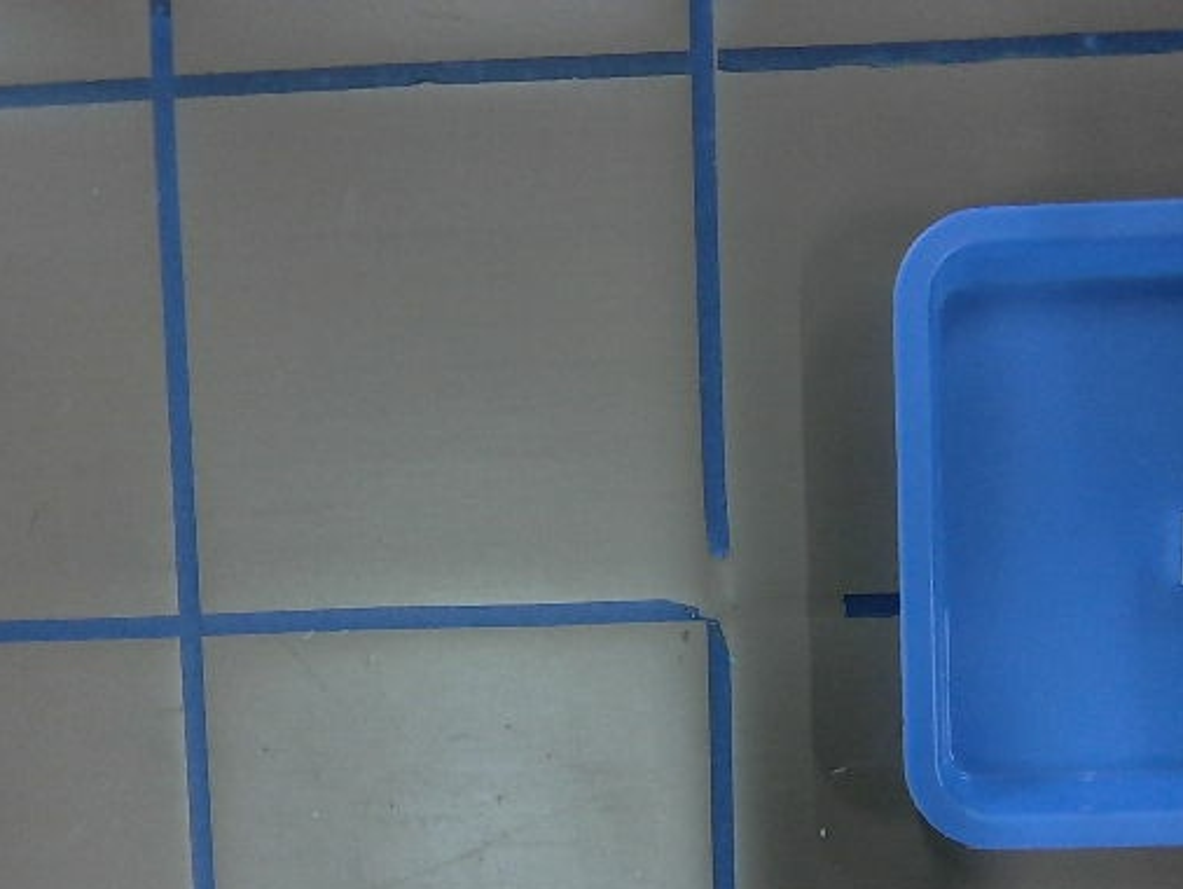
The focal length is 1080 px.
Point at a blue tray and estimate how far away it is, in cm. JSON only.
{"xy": [1116, 368], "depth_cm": 47.2}
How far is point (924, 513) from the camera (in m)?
0.45
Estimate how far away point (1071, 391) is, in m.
0.47
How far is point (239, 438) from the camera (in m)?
0.49
